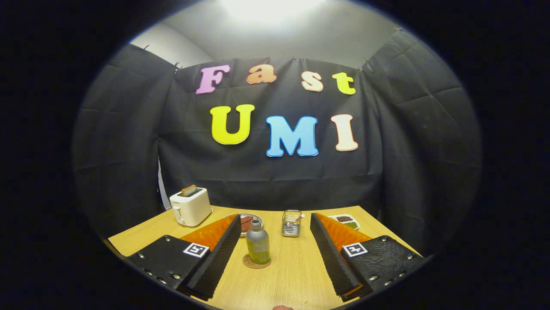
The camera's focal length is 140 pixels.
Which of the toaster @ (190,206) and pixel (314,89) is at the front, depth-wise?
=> The toaster @ (190,206) is nearer the lens.
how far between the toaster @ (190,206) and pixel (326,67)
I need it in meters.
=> Roughly 1.357 meters.
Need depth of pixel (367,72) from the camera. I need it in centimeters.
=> Close to 75.4 centimeters.
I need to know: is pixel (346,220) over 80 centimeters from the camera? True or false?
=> false
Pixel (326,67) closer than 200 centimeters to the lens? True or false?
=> true
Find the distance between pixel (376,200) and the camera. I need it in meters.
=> I'd estimate 0.753 meters.
